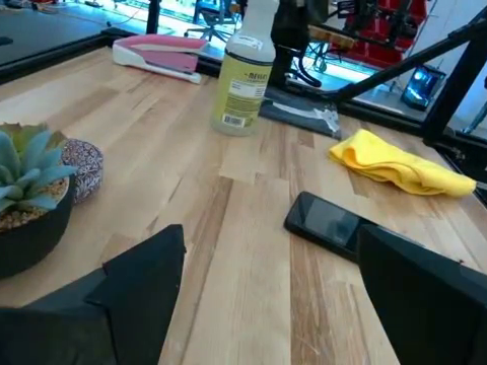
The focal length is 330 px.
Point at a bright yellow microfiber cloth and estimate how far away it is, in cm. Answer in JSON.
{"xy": [363, 152], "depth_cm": 55.6}
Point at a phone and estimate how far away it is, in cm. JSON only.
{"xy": [320, 222], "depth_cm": 38.6}
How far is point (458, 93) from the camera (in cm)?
67.7
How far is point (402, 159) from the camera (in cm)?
55.6
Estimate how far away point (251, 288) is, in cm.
29.7
